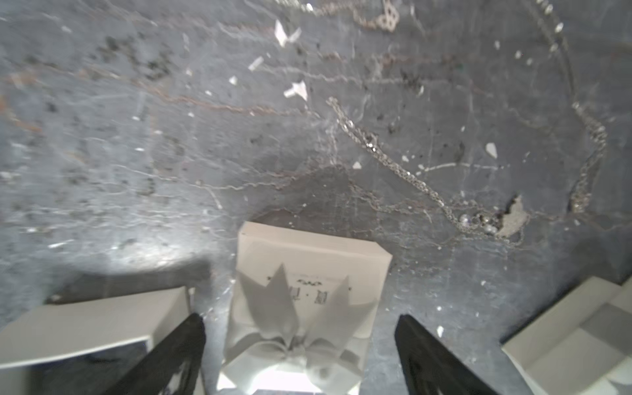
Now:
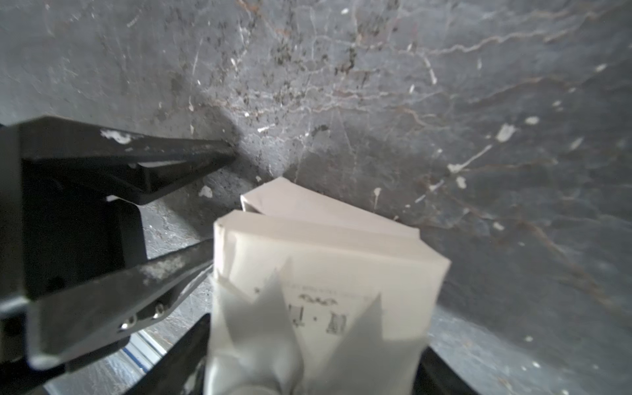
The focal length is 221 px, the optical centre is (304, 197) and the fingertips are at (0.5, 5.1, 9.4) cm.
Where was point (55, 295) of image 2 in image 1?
out of view
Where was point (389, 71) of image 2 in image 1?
[185, 198]
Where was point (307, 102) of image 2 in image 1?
[111, 219]
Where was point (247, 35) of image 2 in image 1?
[26, 151]
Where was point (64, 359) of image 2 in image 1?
out of view
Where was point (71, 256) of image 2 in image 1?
out of view
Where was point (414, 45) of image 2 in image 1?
[201, 182]
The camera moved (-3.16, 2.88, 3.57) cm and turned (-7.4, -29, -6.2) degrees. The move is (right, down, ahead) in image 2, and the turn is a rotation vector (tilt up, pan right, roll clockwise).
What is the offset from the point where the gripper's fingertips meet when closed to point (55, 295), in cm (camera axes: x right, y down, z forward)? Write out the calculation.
In image 1: out of view, so can't triangulate
Depth by eye ≈ 7.7 cm
Right of the camera ≈ -8.7 cm
Down from the camera ≈ 3.2 cm
Offset = (right, down, depth) - fingertips = (-8.7, 3.2, 7.7) - (0.5, 5.1, 9.4) = (-9.2, -1.9, -1.7) cm
Would the fingertips close on that exact spot? no
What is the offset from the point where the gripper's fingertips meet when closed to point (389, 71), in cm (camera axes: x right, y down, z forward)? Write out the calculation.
In image 1: (185, 198)
Lens distortion: small, but non-square pixels can throw off triangulation
Depth by eye ≈ 8.8 cm
Right of the camera ≈ 3.4 cm
Down from the camera ≈ -4.7 cm
Offset = (right, down, depth) - fingertips = (3.4, -4.7, 8.8) - (0.5, 5.1, 9.4) = (2.9, -9.8, -0.6) cm
Would the fingertips close on that exact spot? no
